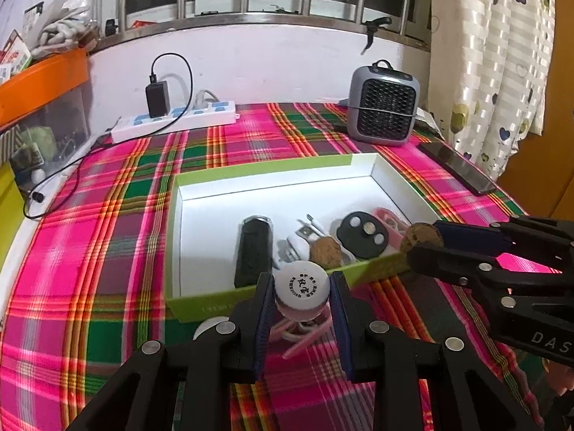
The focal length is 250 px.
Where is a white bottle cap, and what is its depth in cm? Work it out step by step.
Position in the image: (301, 281)
Edge pixels: (300, 260), (305, 320)
Apparent size = sqrt((305 - 300)**2 + (320 - 260)**2) = 60 px
Physical size ~ 2.9 cm
Distance = focal length * physical size / apparent size = 250 * 2.9 / 60 = 12.1 cm
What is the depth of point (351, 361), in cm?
6.8
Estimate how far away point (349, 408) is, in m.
0.124
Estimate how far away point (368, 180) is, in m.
0.314
